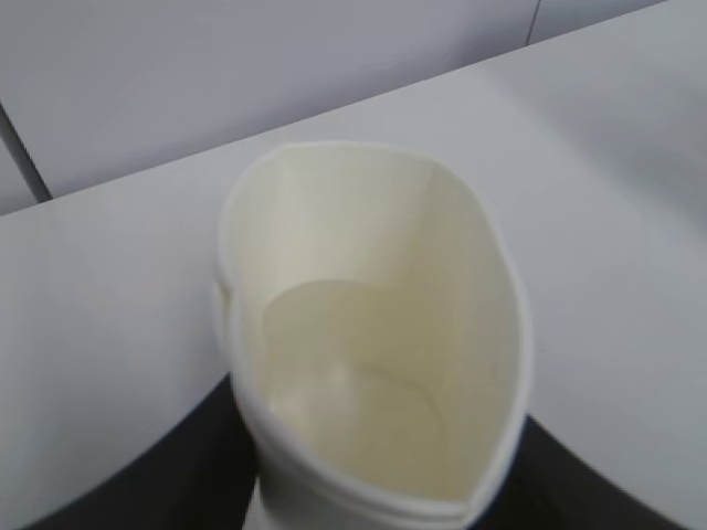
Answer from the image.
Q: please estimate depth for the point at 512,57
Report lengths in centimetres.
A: It's 45.0cm away.
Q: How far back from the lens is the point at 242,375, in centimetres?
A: It's about 10.8cm away.
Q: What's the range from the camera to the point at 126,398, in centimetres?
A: Its depth is about 25.2cm.
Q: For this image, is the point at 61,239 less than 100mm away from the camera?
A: No
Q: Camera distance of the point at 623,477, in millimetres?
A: Roughly 238mm.
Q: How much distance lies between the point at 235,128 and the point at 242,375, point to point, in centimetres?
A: The distance is about 31.0cm.
